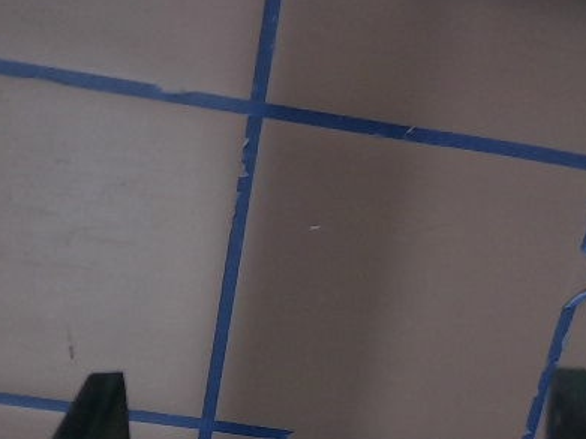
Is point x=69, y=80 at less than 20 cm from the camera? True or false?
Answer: false
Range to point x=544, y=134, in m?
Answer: 0.447
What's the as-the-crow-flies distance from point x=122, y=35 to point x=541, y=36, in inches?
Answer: 10.1
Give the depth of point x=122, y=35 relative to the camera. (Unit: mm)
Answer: 430
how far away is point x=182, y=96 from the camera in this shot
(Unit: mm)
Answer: 441
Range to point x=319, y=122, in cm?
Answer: 44.6
